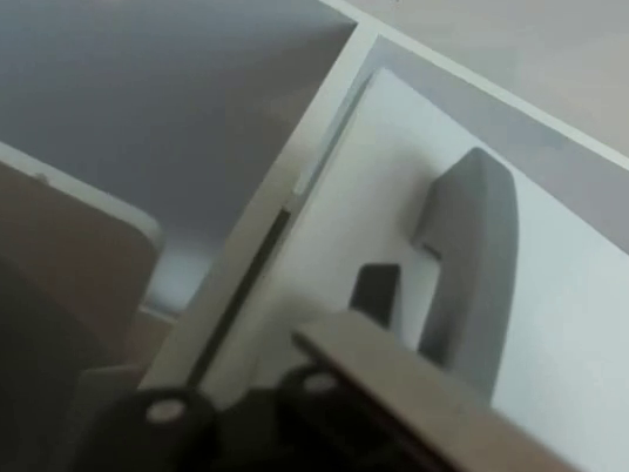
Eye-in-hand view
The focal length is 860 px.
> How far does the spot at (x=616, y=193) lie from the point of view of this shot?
359 mm
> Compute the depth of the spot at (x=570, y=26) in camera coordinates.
387 mm
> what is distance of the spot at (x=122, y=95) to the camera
404 mm
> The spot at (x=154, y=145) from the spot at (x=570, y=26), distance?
203 mm
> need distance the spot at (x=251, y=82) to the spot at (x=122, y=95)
64 mm
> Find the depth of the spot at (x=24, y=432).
322 mm
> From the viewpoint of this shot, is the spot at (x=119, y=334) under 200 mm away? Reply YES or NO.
NO
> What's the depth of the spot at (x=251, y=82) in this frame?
378 mm
